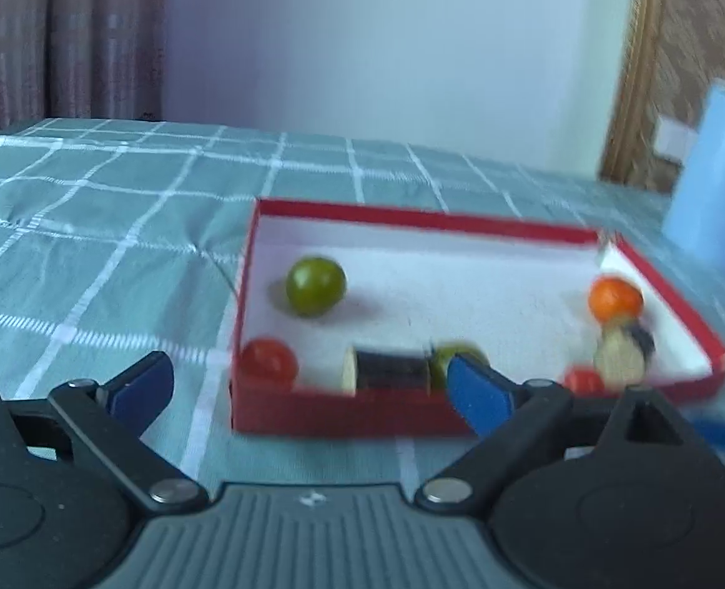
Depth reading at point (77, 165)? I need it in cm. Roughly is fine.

41 centimeters

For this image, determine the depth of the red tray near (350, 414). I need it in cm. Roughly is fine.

19 centimeters

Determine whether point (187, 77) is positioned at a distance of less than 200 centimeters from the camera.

Yes

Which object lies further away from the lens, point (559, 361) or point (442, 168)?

Point (442, 168)

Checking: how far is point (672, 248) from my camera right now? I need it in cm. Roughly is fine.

50 centimeters

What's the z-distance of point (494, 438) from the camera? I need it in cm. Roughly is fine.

8 centimeters

